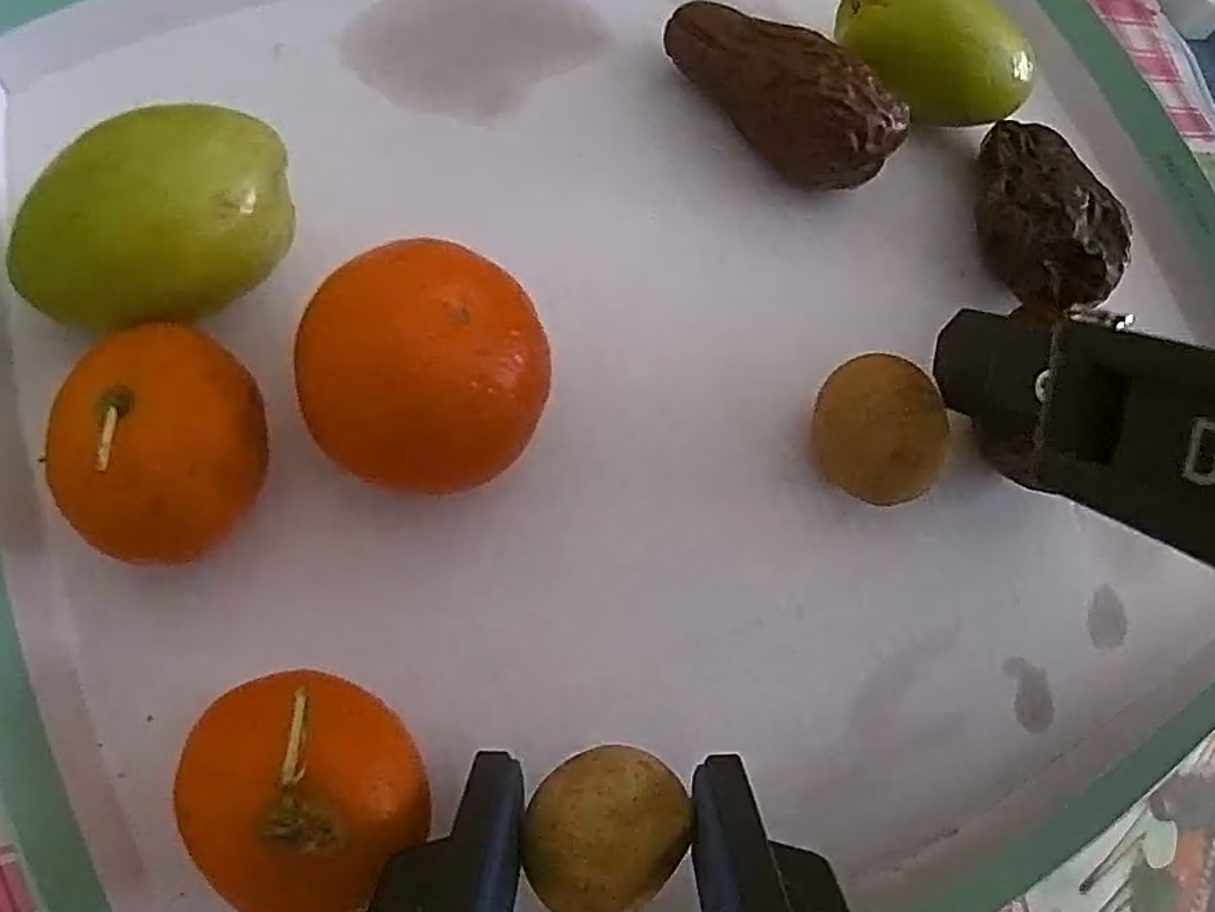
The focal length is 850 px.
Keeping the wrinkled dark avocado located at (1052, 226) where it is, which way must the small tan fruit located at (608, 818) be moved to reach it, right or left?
Right
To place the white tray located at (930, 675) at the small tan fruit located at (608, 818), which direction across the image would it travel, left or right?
Left
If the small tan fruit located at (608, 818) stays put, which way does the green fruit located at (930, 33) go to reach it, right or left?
Left
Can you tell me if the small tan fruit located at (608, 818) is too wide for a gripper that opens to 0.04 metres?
Nope
